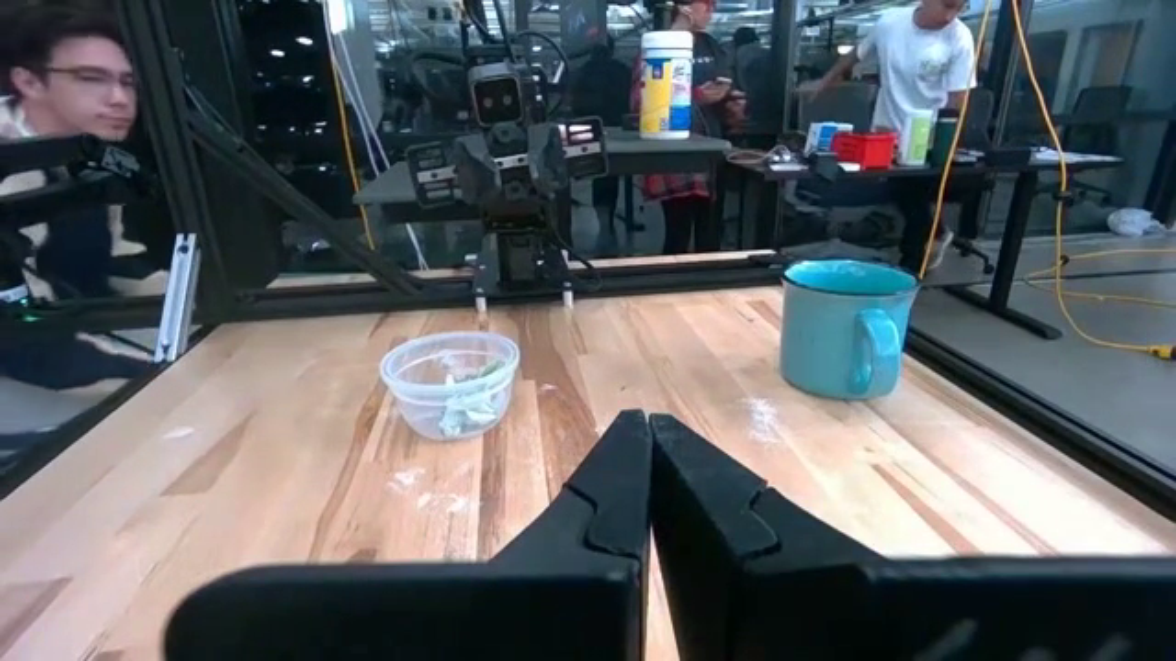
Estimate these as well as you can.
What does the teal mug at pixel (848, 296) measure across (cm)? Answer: Approximately 9.5 centimeters.
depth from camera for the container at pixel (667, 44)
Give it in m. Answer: Approximately 1.264 meters.
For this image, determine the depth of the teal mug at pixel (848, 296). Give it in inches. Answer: Approximately 18.1 inches.
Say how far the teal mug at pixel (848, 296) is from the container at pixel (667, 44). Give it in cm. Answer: Approximately 99.6 centimeters.
